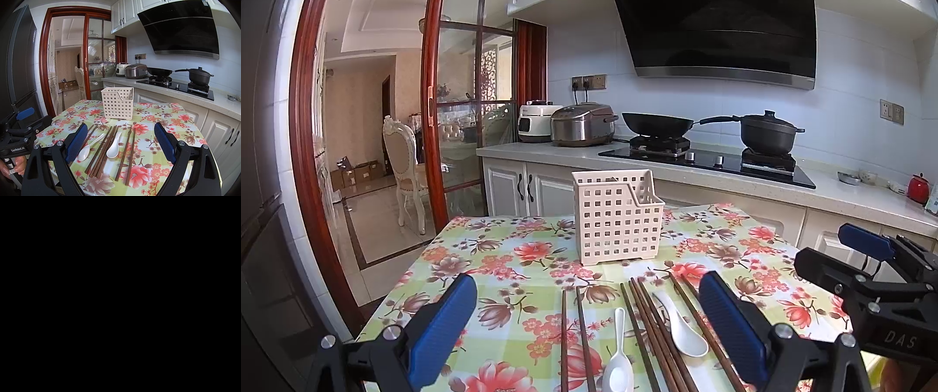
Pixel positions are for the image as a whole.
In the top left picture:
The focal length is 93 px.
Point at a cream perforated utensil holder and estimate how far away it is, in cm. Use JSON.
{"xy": [118, 103], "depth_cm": 43.7}
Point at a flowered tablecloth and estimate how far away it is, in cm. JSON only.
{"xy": [173, 120], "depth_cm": 42.2}
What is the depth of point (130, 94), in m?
0.487
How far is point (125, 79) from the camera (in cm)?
122.4
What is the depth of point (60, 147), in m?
0.065
